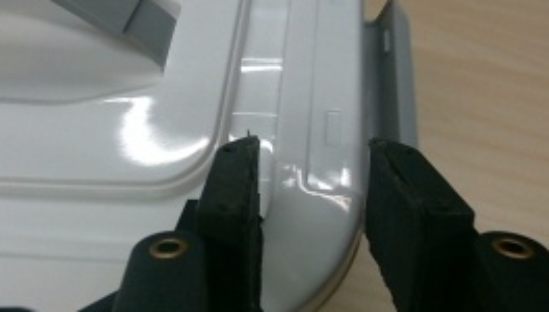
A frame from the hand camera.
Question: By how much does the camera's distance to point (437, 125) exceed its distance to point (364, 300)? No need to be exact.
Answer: About 6 cm

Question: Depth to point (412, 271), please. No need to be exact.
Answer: About 8 cm

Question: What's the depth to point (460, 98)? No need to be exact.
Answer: About 28 cm

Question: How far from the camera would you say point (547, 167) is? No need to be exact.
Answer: About 26 cm

